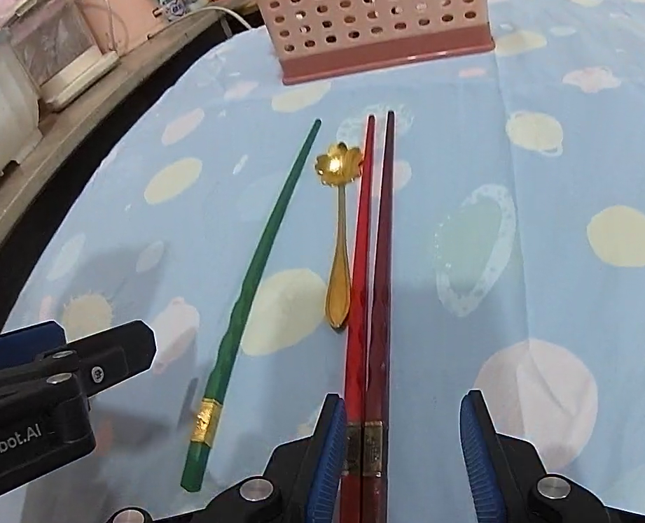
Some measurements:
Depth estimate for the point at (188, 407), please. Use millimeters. 181 millimeters
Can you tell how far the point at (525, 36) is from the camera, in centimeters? 30.8 centimeters
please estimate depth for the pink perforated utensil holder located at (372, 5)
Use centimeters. 29.8 centimeters
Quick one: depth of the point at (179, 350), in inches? 8.1 inches
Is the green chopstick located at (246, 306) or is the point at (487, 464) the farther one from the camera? the green chopstick located at (246, 306)
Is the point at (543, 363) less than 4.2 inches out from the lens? no
